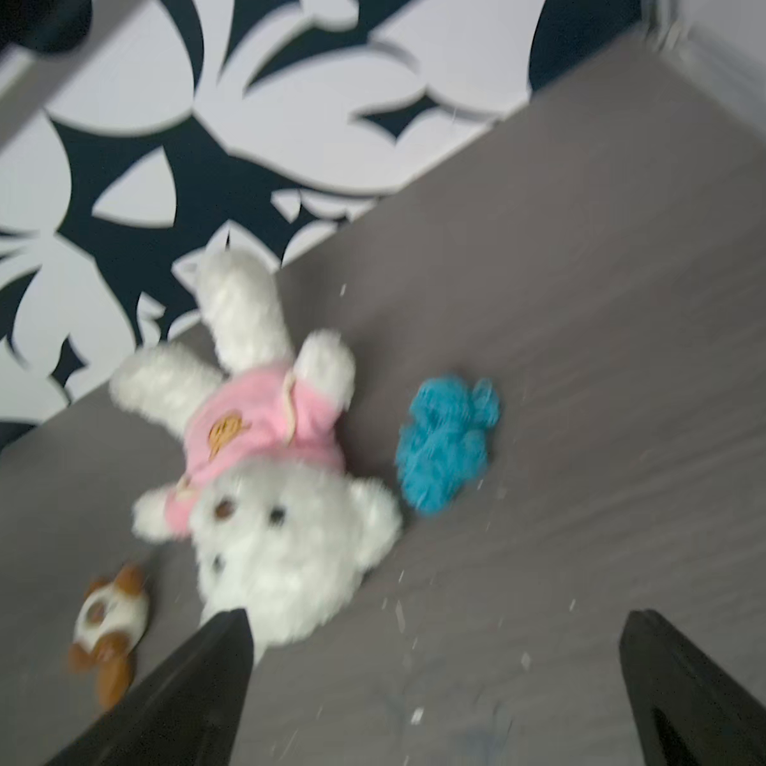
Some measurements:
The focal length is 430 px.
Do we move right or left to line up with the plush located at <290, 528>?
That's left.

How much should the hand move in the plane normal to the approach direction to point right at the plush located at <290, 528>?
Go 10.6cm to the left and 11.7cm down.

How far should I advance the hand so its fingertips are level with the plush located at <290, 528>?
The plush located at <290, 528>: 15.1cm.

